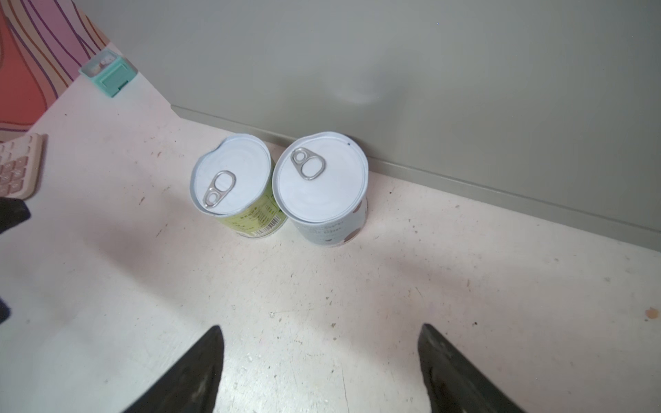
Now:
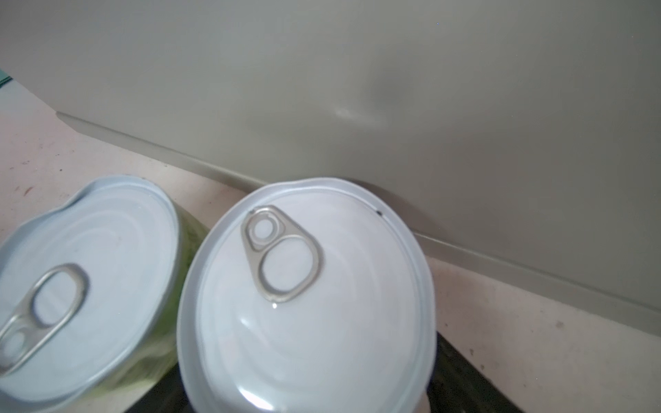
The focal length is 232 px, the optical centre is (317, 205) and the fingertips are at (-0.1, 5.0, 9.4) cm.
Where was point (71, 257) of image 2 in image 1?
[225, 168]
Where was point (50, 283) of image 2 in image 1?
[219, 177]
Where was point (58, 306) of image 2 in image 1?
[225, 185]
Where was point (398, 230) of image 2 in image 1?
[357, 151]
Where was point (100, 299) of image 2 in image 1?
[241, 182]
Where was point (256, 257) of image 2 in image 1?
[298, 166]
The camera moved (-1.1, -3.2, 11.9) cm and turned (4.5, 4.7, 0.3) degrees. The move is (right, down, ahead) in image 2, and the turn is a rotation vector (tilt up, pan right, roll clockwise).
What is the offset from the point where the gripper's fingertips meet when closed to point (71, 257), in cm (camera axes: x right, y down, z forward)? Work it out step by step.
Same point in image 1: (225, 168)
Lens distortion: small
Without the rotation = (225, 168) rotated by (-4.5, -4.7, -0.3) degrees = (203, 186)
Parallax in x = 203 - 71 = 132 px
Pixels from centre = 203 - 317 = -114 px
Depth = (focal length * move right - pixels from centre * move ahead) / parallax = (232 * (-1.1) - (-114) * 11.9) / 132 = (-255.2 - (-1356.6)) / 132 = 1101.4 / 132 = 8.3 cm
Right of the camera = (x - centre x) * depth / focal length = (71 - 317) * 8.3 / 232 = -8.8 cm
Down from the camera = (y - centre y) * depth / focal length = (257 - 205) * 8.3 / 232 = 1.9 cm
From the fingertips = (right, down, depth) - fingertips = (-8.8, 1.9, 8.3) - (-0.1, 5.0, 9.4) = (-8.7, -3.1, -1.1) cm
Would the fingertips close on that exact spot? no
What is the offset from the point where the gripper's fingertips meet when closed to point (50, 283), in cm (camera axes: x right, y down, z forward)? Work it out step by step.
Same point in image 1: (219, 177)
Lens distortion: small
Without the rotation = (219, 177) rotated by (-4.5, -4.7, -0.3) degrees = (196, 195)
Parallax in x = 196 - 50 = 146 px
Pixels from centre = 196 - 317 = -121 px
Depth = (focal length * move right - pixels from centre * move ahead) / parallax = (232 * (-1.1) - (-121) * 11.9) / 146 = (-255.2 - (-1439.9)) / 146 = 1184.7 / 146 = 8.1 cm
Right of the camera = (x - centre x) * depth / focal length = (50 - 317) * 8.1 / 232 = -9.3 cm
Down from the camera = (y - centre y) * depth / focal length = (283 - 205) * 8.1 / 232 = 2.7 cm
From the fingertips = (right, down, depth) - fingertips = (-9.3, 2.7, 8.1) - (-0.1, 5.0, 9.4) = (-9.2, -2.3, -1.3) cm
Would the fingertips close on that exact spot? no
